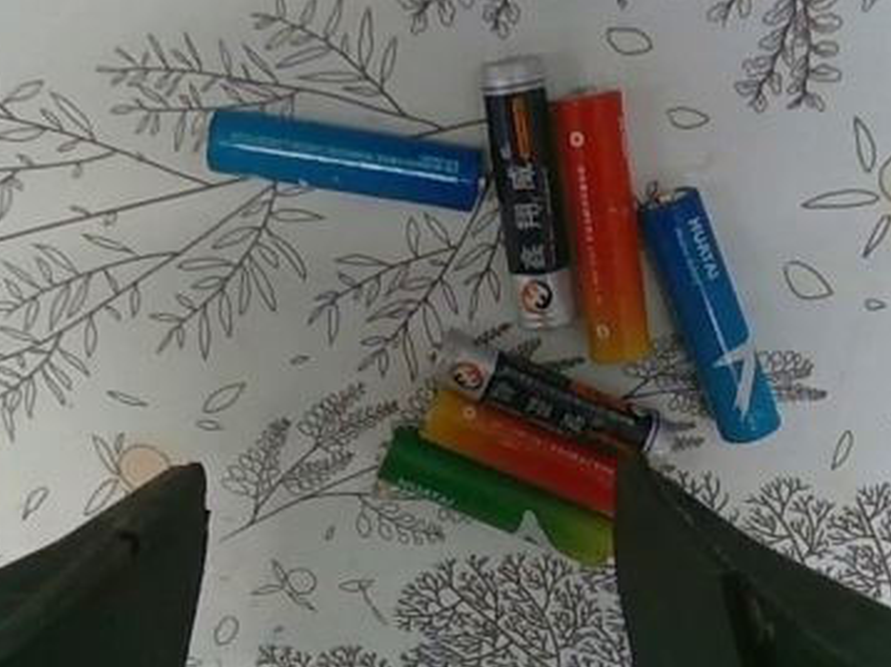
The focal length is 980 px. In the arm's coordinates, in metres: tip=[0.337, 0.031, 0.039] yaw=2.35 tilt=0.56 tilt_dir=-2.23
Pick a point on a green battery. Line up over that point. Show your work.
Green battery: pixel (421, 469)
Going straight down, the gripper lands at: (421, 438)
Offset right in the image: about 0.000 m
Offset up in the image: about -0.006 m
Image right, in the arm's axes = (cos(yaw), sin(yaw)) = (cos(2.35), sin(2.35)) = (-0.703, 0.711)
Image up, in the arm's axes = (-sin(yaw), cos(yaw)) = (-0.711, -0.703)
Move = offset right * image right + offset up * image up = 0.000 * (-0.703, 0.711) + (-0.006) * (-0.711, -0.703) = (0.004, 0.004) m
Target = tip + move = (0.337, 0.031) + (0.004, 0.004) = (0.341, 0.035) m
Distance to move = sqrt(0.004^2 + 0.004^2) = 0.006 m
Lined up before the move (within 0.02 m)? 0.006 < 0.02, so yes
